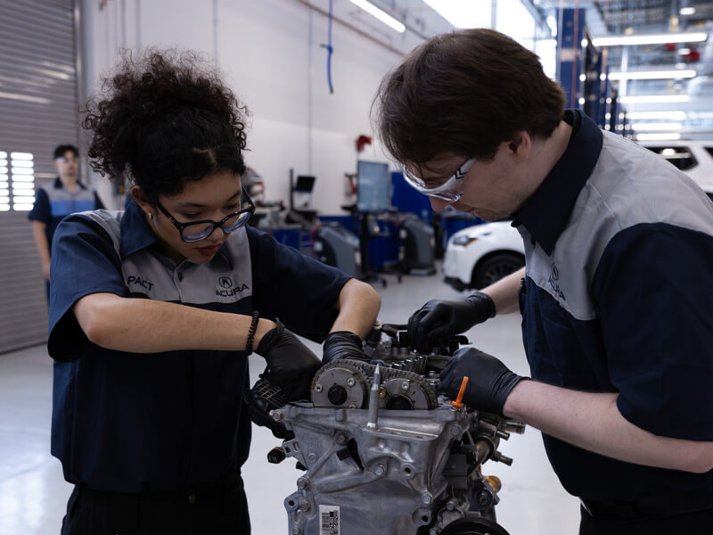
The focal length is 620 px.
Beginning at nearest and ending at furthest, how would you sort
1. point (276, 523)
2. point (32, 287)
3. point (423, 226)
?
point (276, 523) < point (32, 287) < point (423, 226)

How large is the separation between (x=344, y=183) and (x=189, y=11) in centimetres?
437

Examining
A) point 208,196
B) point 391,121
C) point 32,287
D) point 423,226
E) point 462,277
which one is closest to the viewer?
point 391,121

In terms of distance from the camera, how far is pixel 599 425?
939 mm

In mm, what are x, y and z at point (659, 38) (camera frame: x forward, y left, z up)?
(9711, -4705, 3555)

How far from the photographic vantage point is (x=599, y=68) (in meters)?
11.0

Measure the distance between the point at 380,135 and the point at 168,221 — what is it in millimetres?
483

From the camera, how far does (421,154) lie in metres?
1.07

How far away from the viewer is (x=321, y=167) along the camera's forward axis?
10.1 metres

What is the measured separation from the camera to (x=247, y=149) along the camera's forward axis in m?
1.46

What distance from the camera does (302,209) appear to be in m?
8.80

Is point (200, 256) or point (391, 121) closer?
point (391, 121)

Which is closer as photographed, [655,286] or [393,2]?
[655,286]

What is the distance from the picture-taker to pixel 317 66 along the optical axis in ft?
32.2

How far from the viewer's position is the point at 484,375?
1088mm

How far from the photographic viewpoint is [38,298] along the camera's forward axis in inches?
218

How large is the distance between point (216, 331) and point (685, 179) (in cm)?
86

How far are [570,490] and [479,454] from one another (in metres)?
0.18

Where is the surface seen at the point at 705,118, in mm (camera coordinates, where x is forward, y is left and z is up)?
(22594, -12625, 5401)

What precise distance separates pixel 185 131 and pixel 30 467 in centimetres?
264

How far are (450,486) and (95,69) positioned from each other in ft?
19.0

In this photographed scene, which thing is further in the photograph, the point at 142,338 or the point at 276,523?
the point at 276,523

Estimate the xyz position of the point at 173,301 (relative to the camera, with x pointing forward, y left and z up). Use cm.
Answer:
(132, 39, -7)
